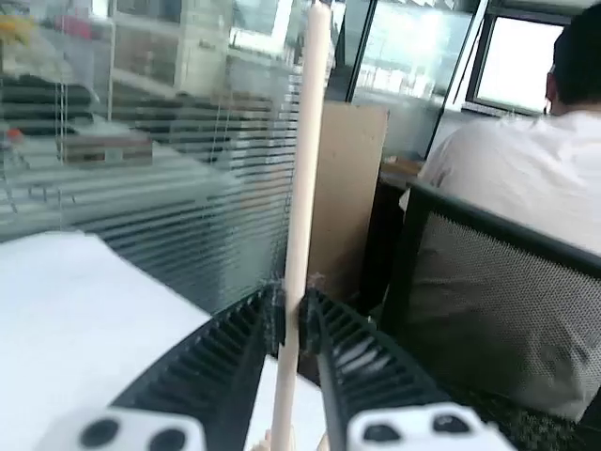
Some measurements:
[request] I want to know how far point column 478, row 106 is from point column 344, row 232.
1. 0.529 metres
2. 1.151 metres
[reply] 2
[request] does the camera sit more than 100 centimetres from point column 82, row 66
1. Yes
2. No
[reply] 2
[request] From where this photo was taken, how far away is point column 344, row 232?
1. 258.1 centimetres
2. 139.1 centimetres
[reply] 2
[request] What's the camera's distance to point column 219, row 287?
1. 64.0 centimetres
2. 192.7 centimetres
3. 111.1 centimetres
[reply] 3
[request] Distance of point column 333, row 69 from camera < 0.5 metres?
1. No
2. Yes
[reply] 1
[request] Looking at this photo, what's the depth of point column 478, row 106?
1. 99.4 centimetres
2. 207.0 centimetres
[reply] 2
